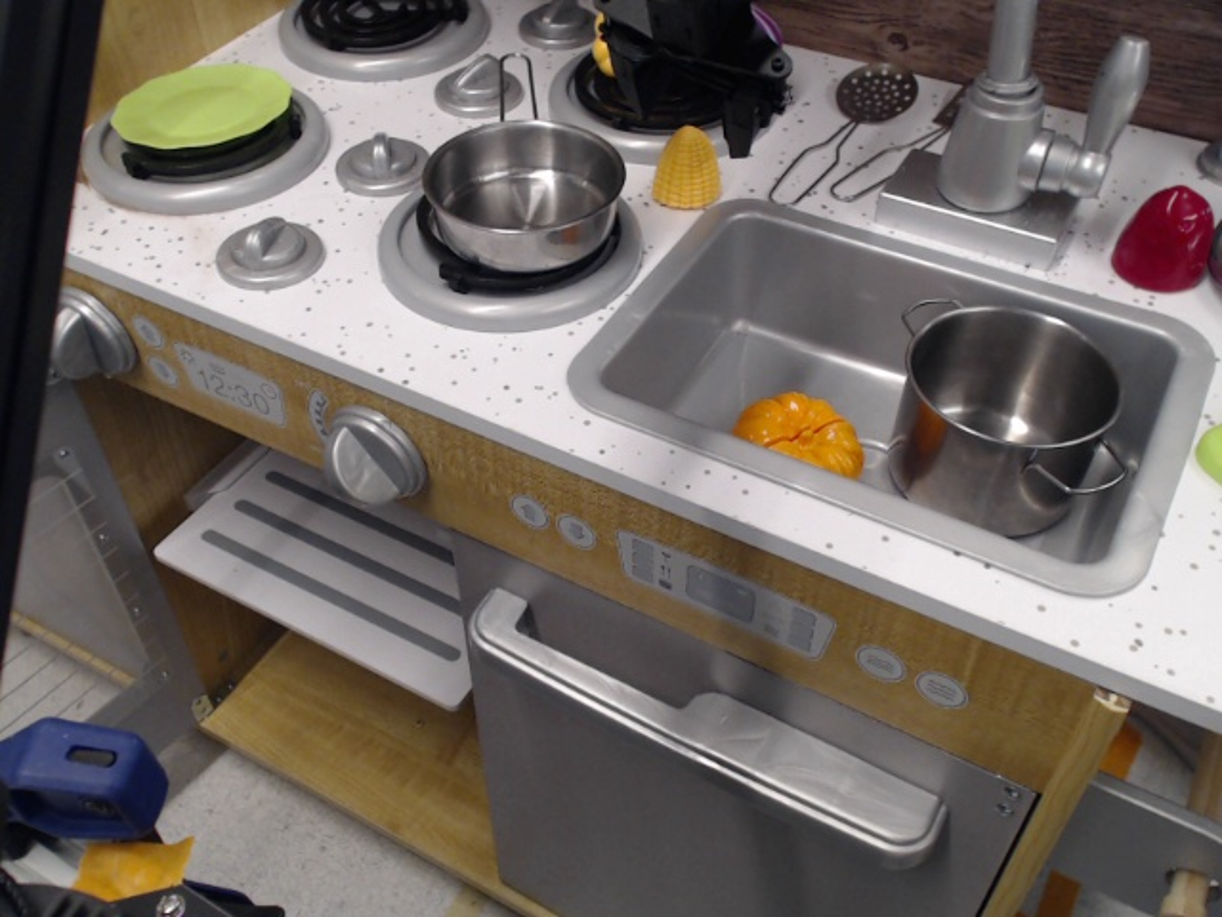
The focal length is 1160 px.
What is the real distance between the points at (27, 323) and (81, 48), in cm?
4.6
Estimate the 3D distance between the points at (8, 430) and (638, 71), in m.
0.439
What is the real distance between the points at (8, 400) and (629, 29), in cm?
42.4
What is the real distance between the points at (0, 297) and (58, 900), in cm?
16.1
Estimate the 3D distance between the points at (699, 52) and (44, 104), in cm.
38.6
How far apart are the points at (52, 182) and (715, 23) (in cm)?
38.8
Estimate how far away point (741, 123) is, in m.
0.548
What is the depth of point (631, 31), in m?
0.556
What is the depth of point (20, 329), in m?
0.191
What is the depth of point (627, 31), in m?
0.554
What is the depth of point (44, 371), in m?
0.199
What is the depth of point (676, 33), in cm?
52.1
